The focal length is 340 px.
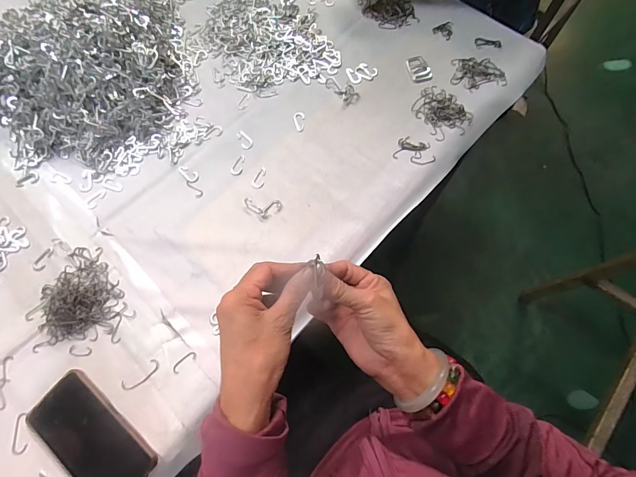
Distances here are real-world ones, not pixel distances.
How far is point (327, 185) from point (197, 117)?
260mm

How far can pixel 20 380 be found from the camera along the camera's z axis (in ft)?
1.486

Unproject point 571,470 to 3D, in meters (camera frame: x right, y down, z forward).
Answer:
(0.209, 0.191, 0.281)

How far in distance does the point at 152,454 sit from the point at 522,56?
841 millimetres

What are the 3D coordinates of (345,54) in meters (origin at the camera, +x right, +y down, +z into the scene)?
(0.052, -0.340, 0.631)

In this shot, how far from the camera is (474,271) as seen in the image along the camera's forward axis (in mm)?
1238

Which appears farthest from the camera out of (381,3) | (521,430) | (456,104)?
(381,3)

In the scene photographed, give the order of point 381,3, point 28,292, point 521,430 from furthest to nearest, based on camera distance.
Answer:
1. point 381,3
2. point 28,292
3. point 521,430

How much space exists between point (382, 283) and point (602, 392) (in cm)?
125.3

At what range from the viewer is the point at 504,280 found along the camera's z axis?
122.9 centimetres

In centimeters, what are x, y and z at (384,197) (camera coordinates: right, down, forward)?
(10.2, -6.2, 52.3)

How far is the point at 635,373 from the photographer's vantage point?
33.55 inches

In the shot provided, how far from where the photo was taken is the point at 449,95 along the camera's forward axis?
590 mm

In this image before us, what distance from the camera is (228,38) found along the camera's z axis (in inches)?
25.46

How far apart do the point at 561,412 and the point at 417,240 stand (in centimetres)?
71.1

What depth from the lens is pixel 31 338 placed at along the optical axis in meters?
0.470

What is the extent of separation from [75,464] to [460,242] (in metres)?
1.202

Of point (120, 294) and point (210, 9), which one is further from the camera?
point (210, 9)

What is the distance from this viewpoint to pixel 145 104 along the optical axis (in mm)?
576

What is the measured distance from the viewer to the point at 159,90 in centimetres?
58.1

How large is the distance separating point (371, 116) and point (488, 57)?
0.824 ft

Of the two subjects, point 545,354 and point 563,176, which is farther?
point 563,176

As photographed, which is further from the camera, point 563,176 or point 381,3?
point 563,176
